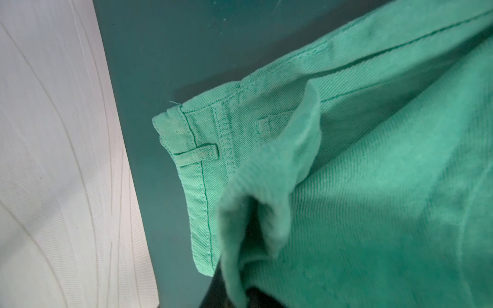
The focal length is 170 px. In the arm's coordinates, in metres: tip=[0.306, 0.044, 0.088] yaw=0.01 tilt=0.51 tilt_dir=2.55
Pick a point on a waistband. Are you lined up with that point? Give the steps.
Waistband: at (197, 170)
Going straight down, the gripper lands at: (278, 193)
Error right in the picture ≈ -0.075 m
Error up in the picture ≈ 0.019 m
Picture right, in the arm's axes = (cos(yaw), sin(yaw)) = (cos(0.01), sin(0.01)) = (1.000, 0.010)
Picture up, in the arm's axes = (-sin(yaw), cos(yaw)) = (-0.010, 1.000)
Move = error right × picture right + error up × picture up = -0.075 × (1.000, 0.010) + 0.019 × (-0.010, 1.000) = (-0.075, 0.018) m
New position = tip + move = (0.306, 0.044) + (-0.075, 0.018) = (0.231, 0.062) m
Length of the move = √((-0.075)² + 0.018²) = 0.077 m
Lined up (within 0.02 m)? 0.077 ≥ 0.02, so no
